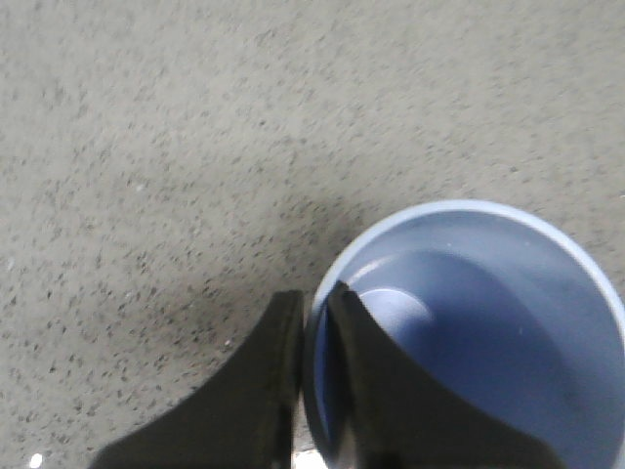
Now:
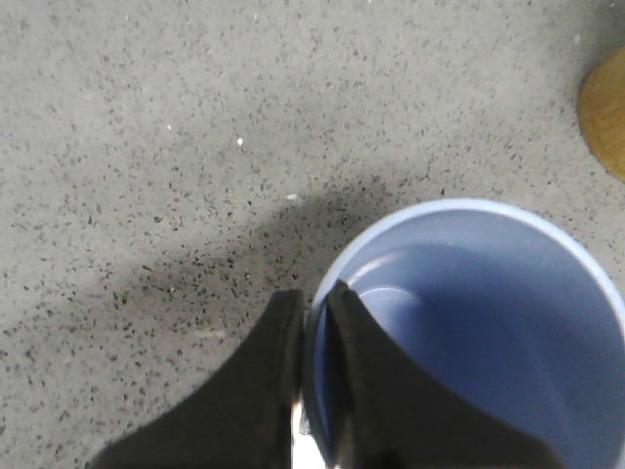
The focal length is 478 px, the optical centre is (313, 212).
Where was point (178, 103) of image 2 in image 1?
[542, 88]
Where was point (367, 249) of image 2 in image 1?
moved
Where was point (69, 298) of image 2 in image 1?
hidden
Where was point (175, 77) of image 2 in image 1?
[543, 69]
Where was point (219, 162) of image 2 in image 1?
[566, 142]
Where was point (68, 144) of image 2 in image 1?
[458, 95]
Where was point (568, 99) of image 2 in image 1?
out of view
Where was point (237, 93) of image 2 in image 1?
[589, 94]
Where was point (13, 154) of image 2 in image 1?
[418, 91]
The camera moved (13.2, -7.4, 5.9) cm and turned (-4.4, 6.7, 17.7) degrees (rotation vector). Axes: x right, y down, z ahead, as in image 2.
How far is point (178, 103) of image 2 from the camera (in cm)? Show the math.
Match in image 1: (542, 88)
Lens distortion: small
Corrected for the turn = (542, 88) rotated by (4.4, -6.7, -17.7) degrees = (430, 0)
Disparity in x = 430 - 178 = 252 px
Pixels from centre = 430 - 313 = 117 px
Depth = (focal length * move right - pixels from centre * move ahead) / disparity = (478 * 13.2 - 117 * 5.9) / 252 = (6309.6 - 690.3) / 252 = 5619.3 / 252 = 22.3 cm
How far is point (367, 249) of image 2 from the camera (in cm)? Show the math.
Match in image 1: it moved, so can't triangulate
Estimated depth ≈ 15.1 cm
